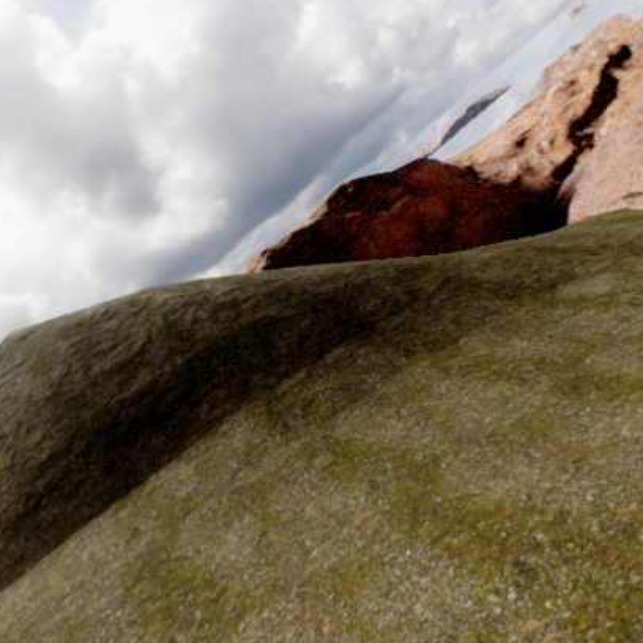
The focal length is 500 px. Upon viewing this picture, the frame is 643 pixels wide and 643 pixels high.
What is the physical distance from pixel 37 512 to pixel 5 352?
7.42 m

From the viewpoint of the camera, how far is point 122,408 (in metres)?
12.5

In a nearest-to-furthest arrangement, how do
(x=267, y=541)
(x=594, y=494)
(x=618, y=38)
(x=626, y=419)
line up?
(x=594, y=494) → (x=626, y=419) → (x=267, y=541) → (x=618, y=38)

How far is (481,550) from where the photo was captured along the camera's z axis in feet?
17.5

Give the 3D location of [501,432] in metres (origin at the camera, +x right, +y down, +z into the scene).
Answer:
(2.58, 1.53, 7.35)

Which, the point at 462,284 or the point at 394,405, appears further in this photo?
the point at 462,284

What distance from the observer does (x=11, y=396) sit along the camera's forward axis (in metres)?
14.4

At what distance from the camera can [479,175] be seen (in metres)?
40.4

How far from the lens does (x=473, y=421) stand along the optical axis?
26.2 feet

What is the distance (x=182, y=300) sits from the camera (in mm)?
16027

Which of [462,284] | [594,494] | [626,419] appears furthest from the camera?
[462,284]

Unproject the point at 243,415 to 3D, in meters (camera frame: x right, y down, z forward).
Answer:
(-1.65, 1.92, 11.23)

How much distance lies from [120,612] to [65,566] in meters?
2.46

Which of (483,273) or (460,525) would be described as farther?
(483,273)

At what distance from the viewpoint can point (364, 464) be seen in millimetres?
8272

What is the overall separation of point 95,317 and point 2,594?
847cm

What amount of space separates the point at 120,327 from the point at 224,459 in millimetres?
7428

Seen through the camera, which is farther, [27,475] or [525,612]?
[27,475]

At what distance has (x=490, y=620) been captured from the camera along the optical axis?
4.45 metres

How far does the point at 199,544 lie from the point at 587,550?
18.5 ft

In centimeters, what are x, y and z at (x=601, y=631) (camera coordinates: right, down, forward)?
(200, 217, 384)

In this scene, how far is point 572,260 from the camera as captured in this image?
13.2 meters

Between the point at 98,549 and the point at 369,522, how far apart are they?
5.32 metres
